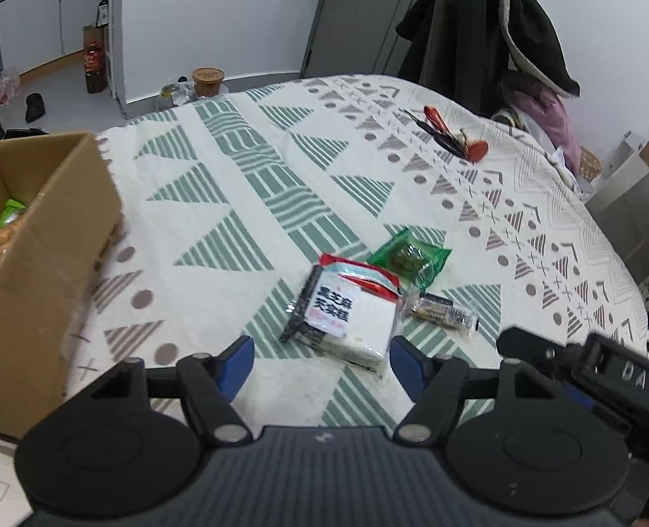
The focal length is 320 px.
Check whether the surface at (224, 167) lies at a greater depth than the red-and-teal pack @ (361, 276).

Yes.

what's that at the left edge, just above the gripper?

An open cardboard box

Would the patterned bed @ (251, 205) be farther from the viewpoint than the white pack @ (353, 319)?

Yes.

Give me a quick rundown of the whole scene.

A black gripper with blue pads is over a surface covered by a white cloth with green and grey-brown geometric patterns. A few small packages lie on the cloth, including a white one with a red top and a shiny green one, with an open cardboard box to the left. Dark clothing and some clutter are visible in the background.

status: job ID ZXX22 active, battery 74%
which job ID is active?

ZXX22

